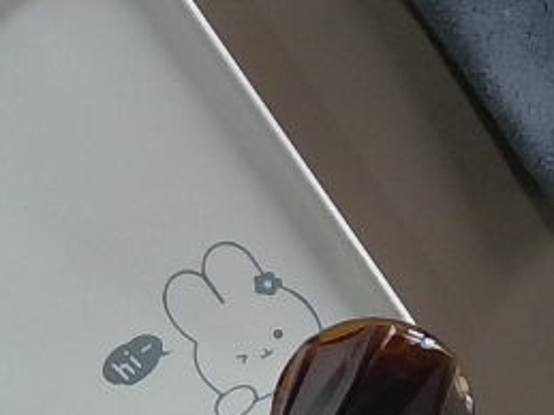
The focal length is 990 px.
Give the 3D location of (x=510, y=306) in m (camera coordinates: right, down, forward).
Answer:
(0.090, 0.038, 0.380)

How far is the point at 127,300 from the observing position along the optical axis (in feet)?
1.286

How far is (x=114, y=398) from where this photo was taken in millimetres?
400

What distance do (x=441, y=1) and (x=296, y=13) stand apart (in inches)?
2.09

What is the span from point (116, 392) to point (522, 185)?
0.180m

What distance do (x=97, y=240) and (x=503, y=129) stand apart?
159mm

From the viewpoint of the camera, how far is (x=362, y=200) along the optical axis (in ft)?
1.239

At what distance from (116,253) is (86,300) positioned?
0.92 inches

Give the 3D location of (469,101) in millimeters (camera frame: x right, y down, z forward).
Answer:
(71, -38, 369)

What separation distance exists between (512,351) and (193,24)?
17.4 cm

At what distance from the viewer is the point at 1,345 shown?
40.0 centimetres

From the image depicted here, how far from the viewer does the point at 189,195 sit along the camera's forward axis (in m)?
0.382

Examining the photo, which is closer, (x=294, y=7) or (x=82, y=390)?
(x=294, y=7)

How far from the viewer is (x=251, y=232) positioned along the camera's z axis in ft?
1.254

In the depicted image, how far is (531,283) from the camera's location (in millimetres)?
378

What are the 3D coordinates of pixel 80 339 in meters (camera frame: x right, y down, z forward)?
(-0.079, 0.053, 0.396)

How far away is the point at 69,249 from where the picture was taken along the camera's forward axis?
0.390 m

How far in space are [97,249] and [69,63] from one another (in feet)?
0.233

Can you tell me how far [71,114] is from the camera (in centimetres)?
38.1

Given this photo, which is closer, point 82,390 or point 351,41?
point 351,41
